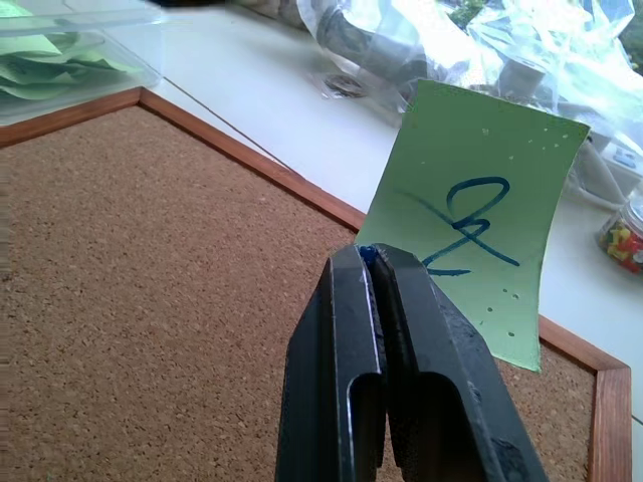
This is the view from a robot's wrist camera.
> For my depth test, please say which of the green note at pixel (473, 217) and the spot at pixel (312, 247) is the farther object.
the spot at pixel (312, 247)
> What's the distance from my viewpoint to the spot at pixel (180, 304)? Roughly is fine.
190mm
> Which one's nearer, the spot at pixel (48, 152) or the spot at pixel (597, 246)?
the spot at pixel (48, 152)
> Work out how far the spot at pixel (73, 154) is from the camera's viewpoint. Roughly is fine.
249mm
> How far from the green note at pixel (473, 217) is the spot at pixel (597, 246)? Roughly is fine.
249mm
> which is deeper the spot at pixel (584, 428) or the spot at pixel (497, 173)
the spot at pixel (584, 428)
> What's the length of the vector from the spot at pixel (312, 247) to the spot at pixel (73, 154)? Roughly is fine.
165mm
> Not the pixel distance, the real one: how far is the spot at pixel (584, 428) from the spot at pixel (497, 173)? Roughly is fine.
149mm
